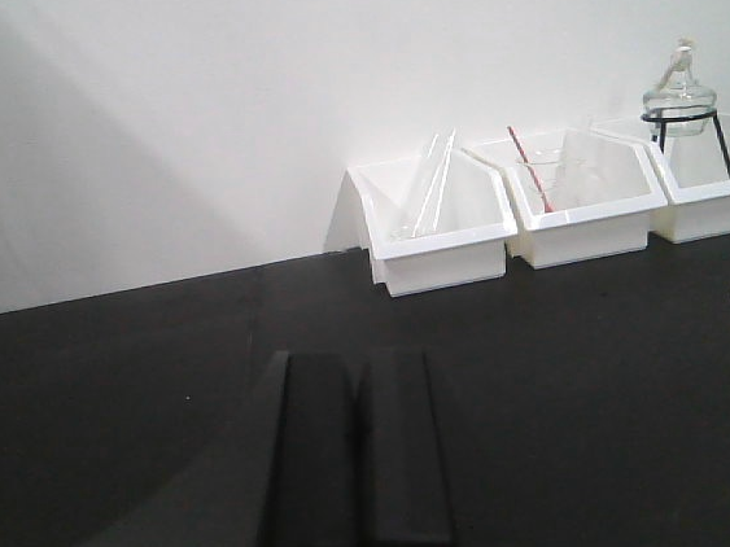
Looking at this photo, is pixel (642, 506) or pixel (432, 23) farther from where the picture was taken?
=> pixel (432, 23)
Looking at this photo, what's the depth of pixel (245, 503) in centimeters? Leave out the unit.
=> 7.5
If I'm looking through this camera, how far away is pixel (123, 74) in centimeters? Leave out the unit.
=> 77.5
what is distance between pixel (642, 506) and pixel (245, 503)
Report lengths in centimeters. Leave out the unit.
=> 34.4
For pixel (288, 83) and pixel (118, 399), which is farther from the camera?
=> pixel (288, 83)
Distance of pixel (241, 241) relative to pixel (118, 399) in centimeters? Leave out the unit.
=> 33.3
